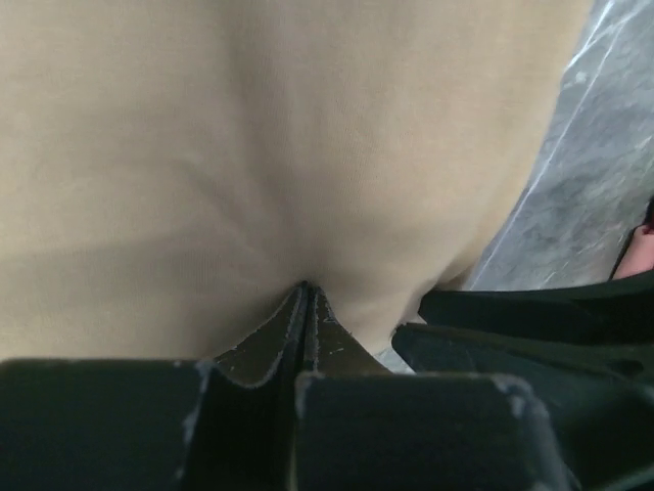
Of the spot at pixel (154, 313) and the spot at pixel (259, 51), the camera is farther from the spot at pixel (154, 313).
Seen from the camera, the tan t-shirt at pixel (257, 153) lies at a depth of 0.120 m.
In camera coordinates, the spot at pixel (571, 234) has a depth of 0.263 m.
